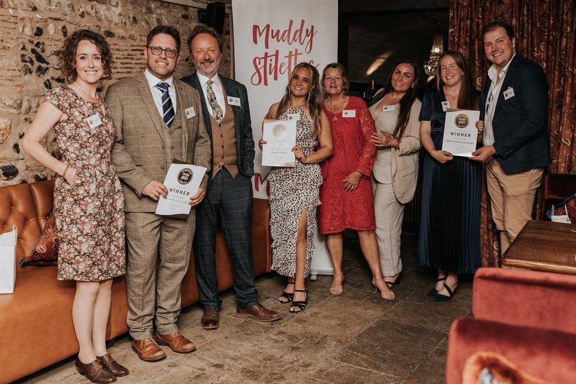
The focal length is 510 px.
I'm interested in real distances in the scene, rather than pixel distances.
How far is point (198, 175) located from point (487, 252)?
2.66 metres

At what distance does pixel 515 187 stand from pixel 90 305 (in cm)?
290

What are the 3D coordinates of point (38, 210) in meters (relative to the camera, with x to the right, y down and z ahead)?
(-1.60, 0.12, 3.29)

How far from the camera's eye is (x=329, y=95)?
13.2 feet

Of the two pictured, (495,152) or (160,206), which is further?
(495,152)

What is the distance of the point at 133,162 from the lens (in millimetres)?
2891

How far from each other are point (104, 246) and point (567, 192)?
9.49ft

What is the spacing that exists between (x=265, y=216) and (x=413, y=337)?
162 centimetres

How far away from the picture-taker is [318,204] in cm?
387

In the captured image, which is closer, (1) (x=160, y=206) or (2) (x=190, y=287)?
(1) (x=160, y=206)

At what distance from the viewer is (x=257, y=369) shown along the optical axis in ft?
9.39

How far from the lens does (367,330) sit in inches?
134

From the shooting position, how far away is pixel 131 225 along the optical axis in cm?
294

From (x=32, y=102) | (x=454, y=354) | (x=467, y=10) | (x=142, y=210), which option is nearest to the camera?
(x=454, y=354)

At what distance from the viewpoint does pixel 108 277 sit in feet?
9.06

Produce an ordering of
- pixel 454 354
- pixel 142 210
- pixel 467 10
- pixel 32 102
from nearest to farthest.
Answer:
pixel 454 354 → pixel 142 210 → pixel 32 102 → pixel 467 10

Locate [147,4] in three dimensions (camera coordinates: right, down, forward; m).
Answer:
(-1.20, -1.60, 4.35)

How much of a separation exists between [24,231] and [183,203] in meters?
1.06

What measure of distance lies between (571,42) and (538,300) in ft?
10.4

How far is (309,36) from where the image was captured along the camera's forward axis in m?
4.47

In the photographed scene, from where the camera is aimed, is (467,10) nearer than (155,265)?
No

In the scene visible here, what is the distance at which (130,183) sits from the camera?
287cm

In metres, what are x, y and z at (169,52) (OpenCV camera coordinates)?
(-0.69, -0.81, 2.97)
